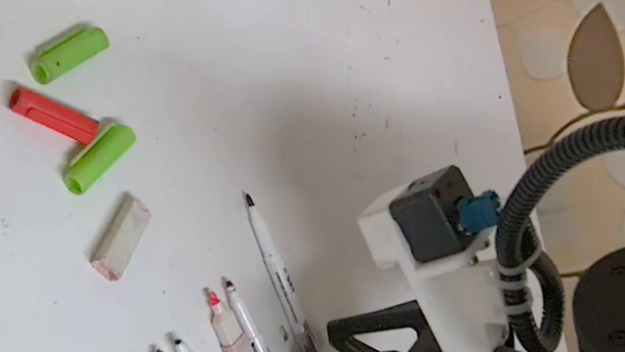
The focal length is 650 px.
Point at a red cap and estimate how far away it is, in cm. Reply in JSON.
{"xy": [52, 114], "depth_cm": 28.4}
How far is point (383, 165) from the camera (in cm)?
48.6
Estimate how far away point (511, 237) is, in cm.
27.1
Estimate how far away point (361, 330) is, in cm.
37.3
